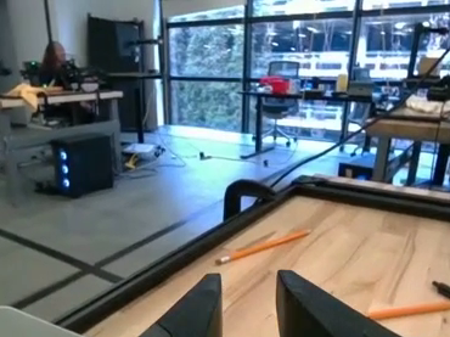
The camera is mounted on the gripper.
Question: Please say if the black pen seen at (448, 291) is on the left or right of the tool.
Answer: Right.

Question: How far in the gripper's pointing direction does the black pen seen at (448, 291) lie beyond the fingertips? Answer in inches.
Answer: 11.9 in.

